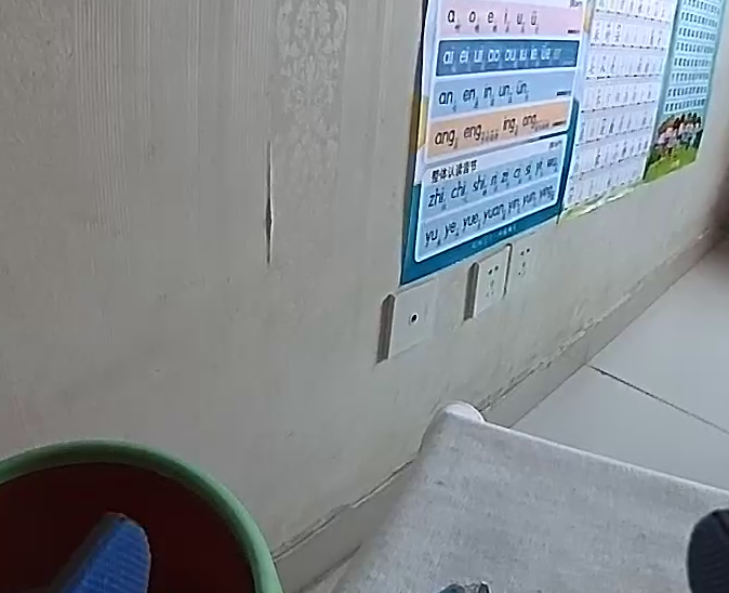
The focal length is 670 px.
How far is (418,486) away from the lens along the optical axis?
406 millimetres

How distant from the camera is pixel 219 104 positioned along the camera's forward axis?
499mm

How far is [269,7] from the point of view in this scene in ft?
1.63

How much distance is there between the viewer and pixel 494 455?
43.7cm

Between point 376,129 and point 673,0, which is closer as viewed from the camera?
point 376,129

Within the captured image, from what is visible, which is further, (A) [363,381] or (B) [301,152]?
(A) [363,381]

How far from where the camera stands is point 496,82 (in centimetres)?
76.6

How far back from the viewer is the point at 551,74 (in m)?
0.85

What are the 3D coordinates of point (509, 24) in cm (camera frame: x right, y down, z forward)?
(16.9, -32.8, 73.9)

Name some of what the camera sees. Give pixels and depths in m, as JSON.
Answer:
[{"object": "cloth-covered table", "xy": [598, 516], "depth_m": 0.386}]

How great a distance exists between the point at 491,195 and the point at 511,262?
138mm

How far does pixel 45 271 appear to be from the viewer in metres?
0.44

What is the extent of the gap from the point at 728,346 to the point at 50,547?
154.7cm

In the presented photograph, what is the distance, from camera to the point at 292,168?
1.912ft

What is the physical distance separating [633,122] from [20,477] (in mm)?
1132

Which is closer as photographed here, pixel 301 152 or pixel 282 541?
pixel 301 152

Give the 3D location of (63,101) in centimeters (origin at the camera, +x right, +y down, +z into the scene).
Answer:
(-20.3, -13.2, 40.2)

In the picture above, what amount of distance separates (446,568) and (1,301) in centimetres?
34.2
